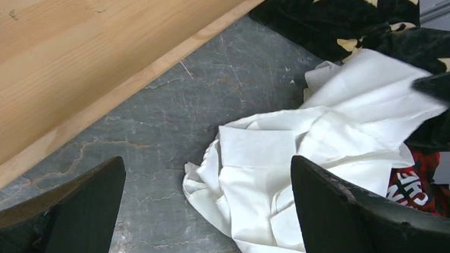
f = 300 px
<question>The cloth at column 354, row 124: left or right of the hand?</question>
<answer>Right.</answer>
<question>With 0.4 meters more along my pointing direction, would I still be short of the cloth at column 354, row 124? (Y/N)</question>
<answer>N.</answer>
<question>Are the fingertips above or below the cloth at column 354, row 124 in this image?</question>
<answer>Below.</answer>
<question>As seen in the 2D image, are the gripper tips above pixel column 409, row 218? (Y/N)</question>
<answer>Y.</answer>
